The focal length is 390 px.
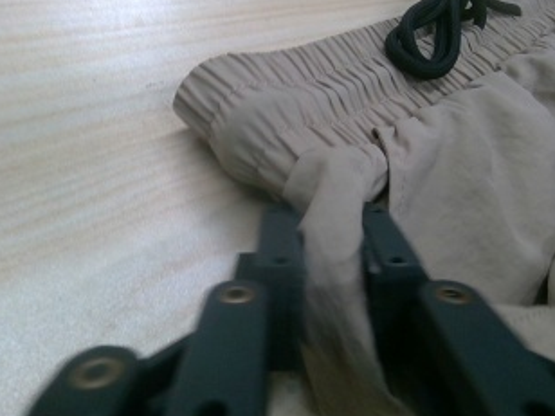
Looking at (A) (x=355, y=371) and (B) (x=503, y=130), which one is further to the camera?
(B) (x=503, y=130)

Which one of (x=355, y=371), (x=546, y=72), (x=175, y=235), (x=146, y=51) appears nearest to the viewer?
(x=355, y=371)

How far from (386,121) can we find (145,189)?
3.66 inches

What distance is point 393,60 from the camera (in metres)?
0.167

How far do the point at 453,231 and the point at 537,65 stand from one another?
0.137 metres

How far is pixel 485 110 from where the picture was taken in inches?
6.65

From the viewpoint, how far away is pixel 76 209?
4.06 inches

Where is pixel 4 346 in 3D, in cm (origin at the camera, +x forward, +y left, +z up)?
(8.4, 5.9, -3.0)

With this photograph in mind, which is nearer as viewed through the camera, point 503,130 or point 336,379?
point 336,379

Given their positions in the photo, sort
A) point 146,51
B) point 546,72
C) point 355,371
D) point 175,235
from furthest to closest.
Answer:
point 546,72 > point 146,51 > point 175,235 > point 355,371

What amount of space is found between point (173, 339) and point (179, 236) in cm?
2.8

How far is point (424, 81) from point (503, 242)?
0.082 metres

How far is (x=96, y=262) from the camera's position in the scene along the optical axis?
0.099 m

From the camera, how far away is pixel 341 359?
8.0 cm

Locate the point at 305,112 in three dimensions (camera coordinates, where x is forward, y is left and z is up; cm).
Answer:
(12.0, -0.9, 2.9)

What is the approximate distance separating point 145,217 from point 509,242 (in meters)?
0.113

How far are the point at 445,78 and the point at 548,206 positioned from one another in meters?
0.072

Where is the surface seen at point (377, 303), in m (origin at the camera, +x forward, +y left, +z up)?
(0.075, -0.019, -0.018)

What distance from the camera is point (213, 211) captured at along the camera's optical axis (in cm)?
11.6

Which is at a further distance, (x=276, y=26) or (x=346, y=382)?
(x=276, y=26)

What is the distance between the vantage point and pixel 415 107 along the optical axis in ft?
0.538

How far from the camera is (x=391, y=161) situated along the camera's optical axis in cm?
12.4

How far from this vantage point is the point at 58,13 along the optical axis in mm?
131
